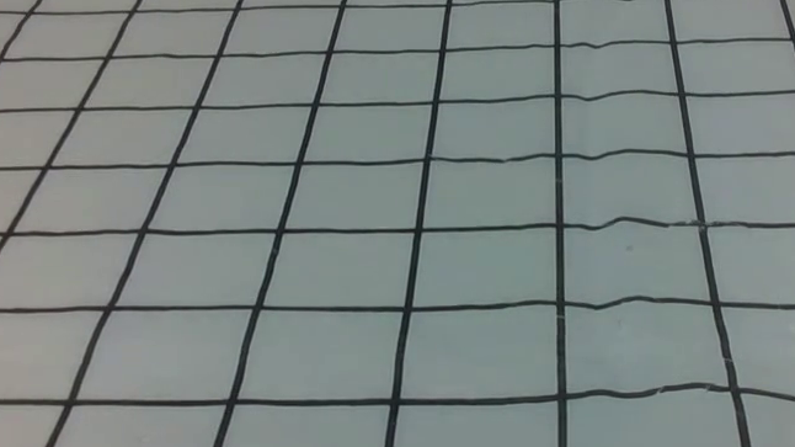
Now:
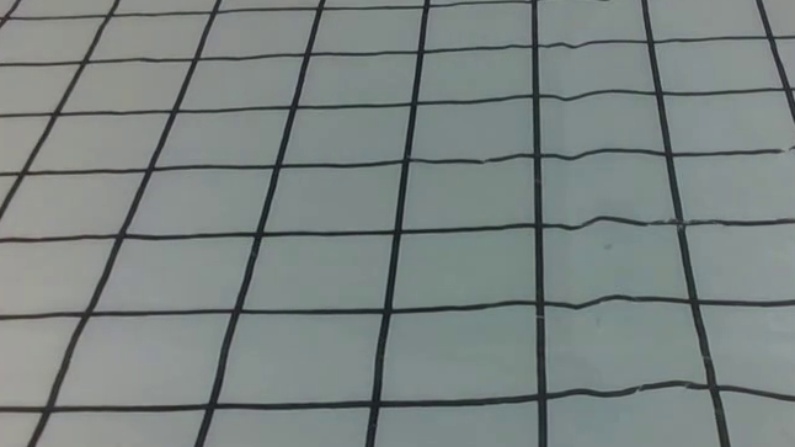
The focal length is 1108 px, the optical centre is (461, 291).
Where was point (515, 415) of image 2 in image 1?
[534, 415]
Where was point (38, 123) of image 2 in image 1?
[62, 118]
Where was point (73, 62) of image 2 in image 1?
[96, 57]
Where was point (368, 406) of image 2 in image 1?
[388, 404]
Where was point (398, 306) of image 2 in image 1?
[418, 304]
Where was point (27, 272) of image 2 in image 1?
[50, 266]
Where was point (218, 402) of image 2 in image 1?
[238, 397]
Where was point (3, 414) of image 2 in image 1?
[25, 407]
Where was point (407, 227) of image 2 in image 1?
[428, 225]
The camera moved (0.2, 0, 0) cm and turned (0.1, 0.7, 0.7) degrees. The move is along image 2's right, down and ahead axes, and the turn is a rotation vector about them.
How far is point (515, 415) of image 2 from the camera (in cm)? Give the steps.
Same point in image 1: (534, 415)
Lens distortion: small
Without the rotation = (534, 415) rotated by (-0.1, -0.7, -0.7) degrees = (522, 416)
Disparity in x = 522 - 515 = 7 px, too small to triangulate
Estimated depth ≈ 31.3 cm
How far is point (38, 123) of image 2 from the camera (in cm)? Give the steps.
Same point in image 1: (62, 118)
Lens distortion: small
Without the rotation = (62, 118) rotated by (-0.1, -0.7, -0.7) degrees = (45, 124)
Disparity in x = 45 - 38 = 7 px, too small to triangulate
Estimated depth ≈ 44.1 cm
